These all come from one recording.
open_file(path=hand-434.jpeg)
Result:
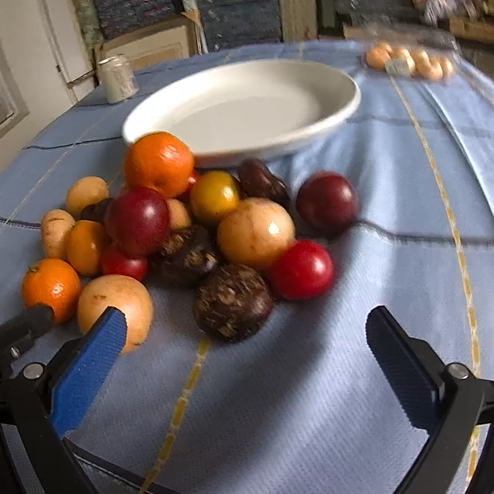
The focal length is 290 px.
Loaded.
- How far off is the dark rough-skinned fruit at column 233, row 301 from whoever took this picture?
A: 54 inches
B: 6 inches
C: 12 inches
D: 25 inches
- B: 6 inches
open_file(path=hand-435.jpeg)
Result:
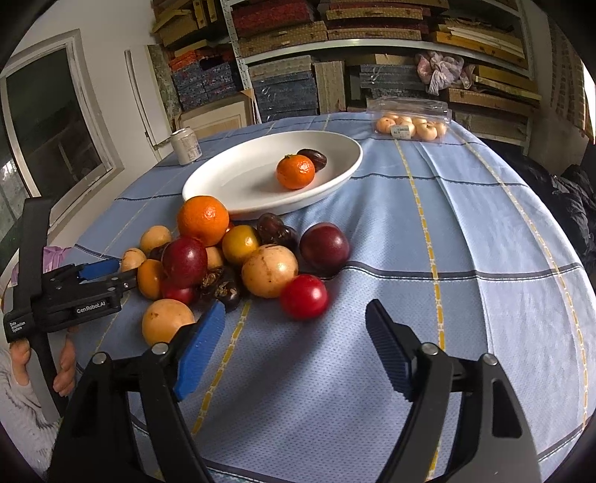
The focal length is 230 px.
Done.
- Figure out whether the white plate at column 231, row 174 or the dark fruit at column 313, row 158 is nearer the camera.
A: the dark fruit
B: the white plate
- A: the dark fruit
